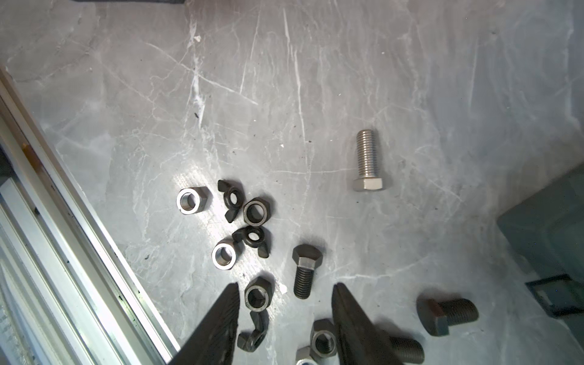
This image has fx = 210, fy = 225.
**Estimate the silver nut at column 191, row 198's position minus the fingertip point, component-wise along the camera axes x right, y down, z forward, in cm.**
(-9.4, -3.0, 11.4)

**Locate the black screw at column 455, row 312 relative to the gripper fingertips. Express the answer as x, y, z in cm on the camera axes x right, y down, z forward.**
(13.9, 5.2, 7.2)

